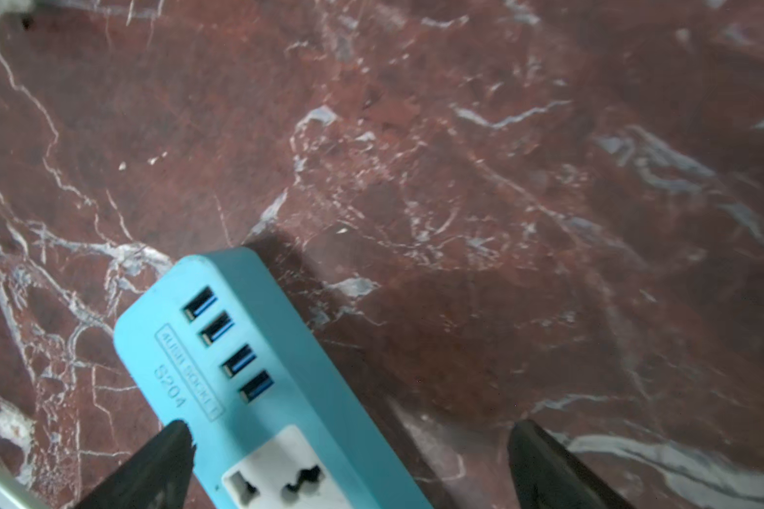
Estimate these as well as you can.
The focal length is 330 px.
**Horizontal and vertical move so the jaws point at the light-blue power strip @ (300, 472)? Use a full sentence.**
Lining up the fingers on the light-blue power strip @ (300, 472) means moving them 17 millimeters to the left and 24 millimeters down.

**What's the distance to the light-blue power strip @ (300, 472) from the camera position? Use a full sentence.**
The camera is separated from the light-blue power strip @ (300, 472) by 111 millimeters.

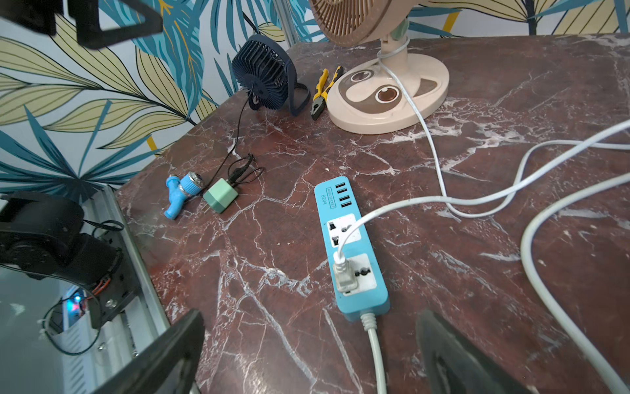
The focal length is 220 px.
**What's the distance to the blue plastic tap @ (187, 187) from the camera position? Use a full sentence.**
The camera is separated from the blue plastic tap @ (187, 187) by 415 millimeters.

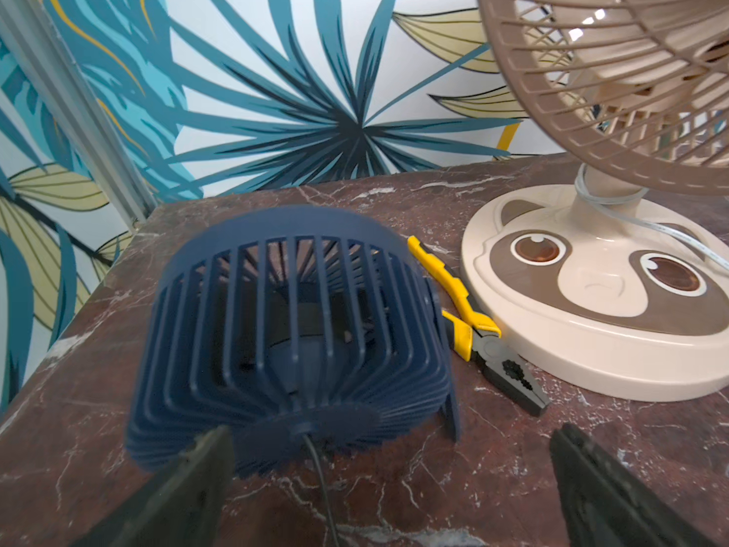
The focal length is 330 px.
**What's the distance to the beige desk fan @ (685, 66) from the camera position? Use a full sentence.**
The camera is separated from the beige desk fan @ (685, 66) by 139 millimeters.

